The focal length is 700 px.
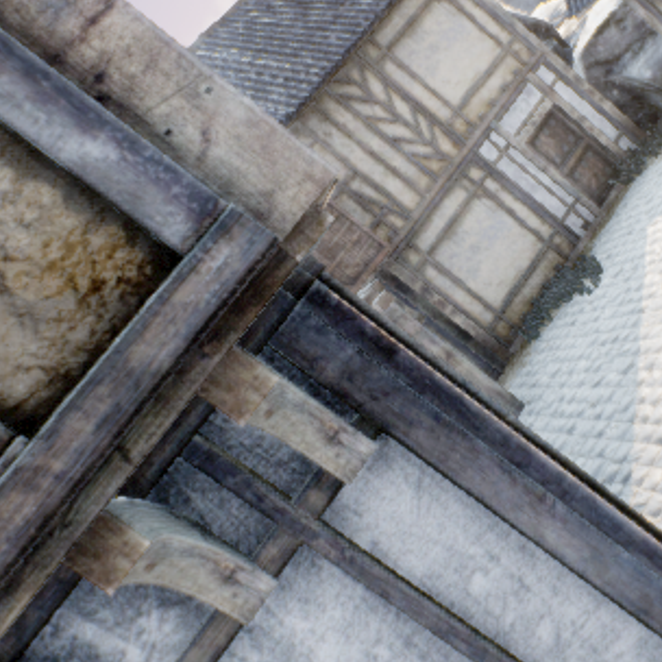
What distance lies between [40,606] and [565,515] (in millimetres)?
1589

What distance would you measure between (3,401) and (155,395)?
11.9 inches

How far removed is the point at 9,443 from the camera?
5.16 feet

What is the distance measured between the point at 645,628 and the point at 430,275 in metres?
10.6

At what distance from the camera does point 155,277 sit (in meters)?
1.64

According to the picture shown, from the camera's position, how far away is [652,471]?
6.75m

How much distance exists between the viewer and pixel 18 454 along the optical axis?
5.13 ft

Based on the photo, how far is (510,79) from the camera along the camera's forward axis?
1324 centimetres

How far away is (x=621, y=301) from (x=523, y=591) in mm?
8612

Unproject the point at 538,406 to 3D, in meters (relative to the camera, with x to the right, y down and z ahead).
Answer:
(3.18, 1.11, 10.28)

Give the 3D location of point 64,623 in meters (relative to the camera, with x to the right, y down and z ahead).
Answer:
(-0.73, 0.82, 2.19)

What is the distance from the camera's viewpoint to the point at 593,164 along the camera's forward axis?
13471mm

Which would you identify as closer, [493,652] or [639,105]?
[493,652]

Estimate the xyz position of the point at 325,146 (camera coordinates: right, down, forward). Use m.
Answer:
(-0.03, -3.37, 12.54)

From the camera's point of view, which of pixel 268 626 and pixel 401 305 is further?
pixel 401 305

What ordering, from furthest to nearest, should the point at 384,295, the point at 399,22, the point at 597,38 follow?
1. the point at 597,38
2. the point at 399,22
3. the point at 384,295

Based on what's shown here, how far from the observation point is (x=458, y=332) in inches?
496

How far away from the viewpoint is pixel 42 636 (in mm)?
2186

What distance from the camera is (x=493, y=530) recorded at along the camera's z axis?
2.31m

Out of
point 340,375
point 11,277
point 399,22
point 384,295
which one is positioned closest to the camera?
point 11,277

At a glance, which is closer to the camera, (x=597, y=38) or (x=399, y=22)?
(x=399, y=22)

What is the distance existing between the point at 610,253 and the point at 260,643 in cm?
1096

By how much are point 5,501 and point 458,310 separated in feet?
38.0
